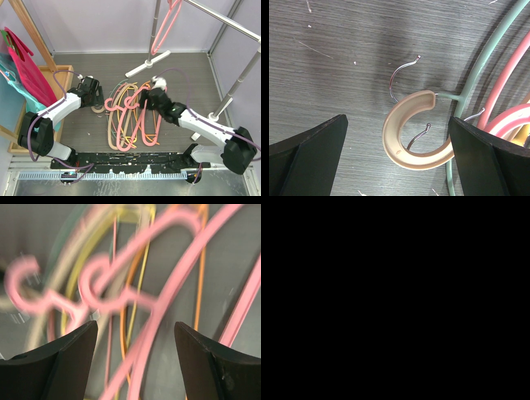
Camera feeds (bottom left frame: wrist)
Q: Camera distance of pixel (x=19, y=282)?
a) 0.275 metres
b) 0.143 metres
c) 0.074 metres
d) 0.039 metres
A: a) 0.275 metres
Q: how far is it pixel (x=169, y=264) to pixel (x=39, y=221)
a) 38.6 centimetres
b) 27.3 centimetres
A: b) 27.3 centimetres
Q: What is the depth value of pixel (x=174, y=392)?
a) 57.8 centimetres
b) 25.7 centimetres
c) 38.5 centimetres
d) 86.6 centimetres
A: b) 25.7 centimetres
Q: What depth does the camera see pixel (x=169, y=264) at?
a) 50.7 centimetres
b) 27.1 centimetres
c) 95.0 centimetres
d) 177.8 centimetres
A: b) 27.1 centimetres
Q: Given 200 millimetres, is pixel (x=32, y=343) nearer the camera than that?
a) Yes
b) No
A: b) No
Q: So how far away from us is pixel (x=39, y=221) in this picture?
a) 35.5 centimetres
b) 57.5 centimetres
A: a) 35.5 centimetres
